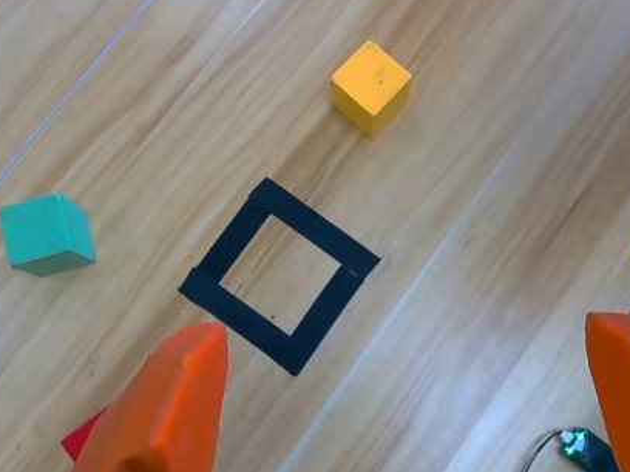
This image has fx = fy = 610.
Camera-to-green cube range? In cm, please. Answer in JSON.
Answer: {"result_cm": 38.7}
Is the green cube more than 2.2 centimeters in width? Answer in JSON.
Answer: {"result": true}
